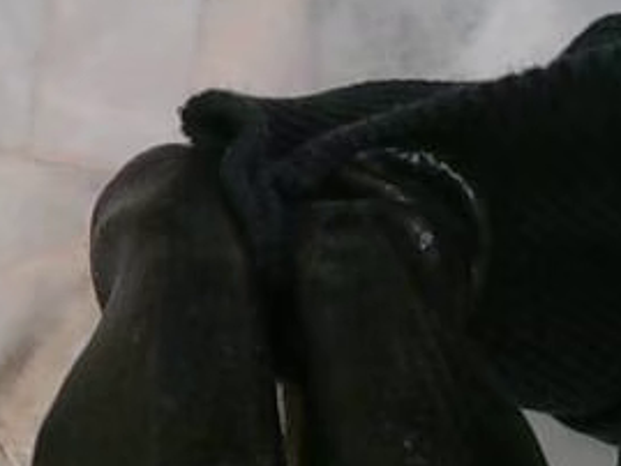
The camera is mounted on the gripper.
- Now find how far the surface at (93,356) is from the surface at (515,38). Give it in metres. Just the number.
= 0.707
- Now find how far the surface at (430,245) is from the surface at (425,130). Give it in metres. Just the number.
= 0.018
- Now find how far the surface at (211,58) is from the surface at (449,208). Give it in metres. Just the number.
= 0.696
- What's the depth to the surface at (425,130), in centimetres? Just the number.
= 9.4
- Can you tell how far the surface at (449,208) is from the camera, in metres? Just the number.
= 0.090
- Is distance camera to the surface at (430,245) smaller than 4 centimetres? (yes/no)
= No
